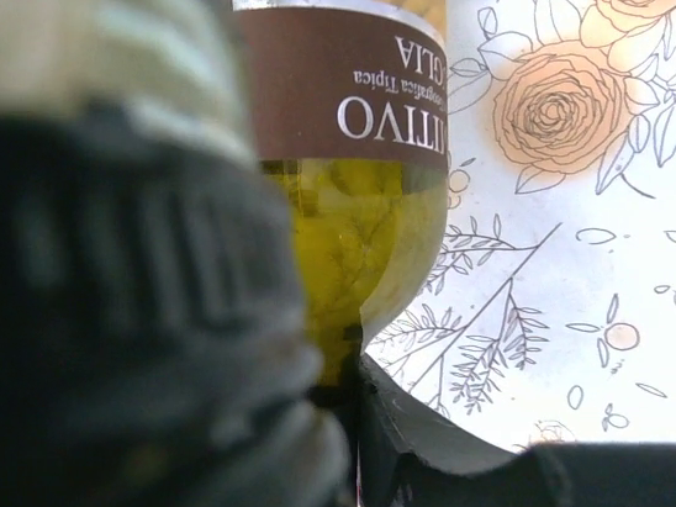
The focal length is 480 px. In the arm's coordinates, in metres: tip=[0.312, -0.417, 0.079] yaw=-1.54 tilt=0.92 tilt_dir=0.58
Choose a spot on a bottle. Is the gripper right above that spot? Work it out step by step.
Bottle: pixel (348, 67)
Where the gripper would land: (389, 324)
Error right in the image ≈ 0.037 m, after correcting for the viewing angle (in raw pixels, the point is left of the landing spot)
Error up in the image ≈ 0.068 m
Image right, in the arm's axes = (cos(yaw), sin(yaw)) = (cos(-1.54), sin(-1.54)) = (0.031, -1.000)
Image up, in the arm's axes = (-sin(yaw), cos(yaw)) = (1.000, 0.031)
Move = error right · image right + error up · image up = 0.037 · (0.031, -1.000) + 0.068 · (1.000, 0.031) = (0.069, -0.035) m
Target = tip + move = (0.312, -0.417) + (0.069, -0.035) = (0.381, -0.452) m
Length of the move = √(0.069² + (-0.035)²) = 0.077 m
Lined up (within 0.02 m)? 0.077 ≥ 0.02, so no
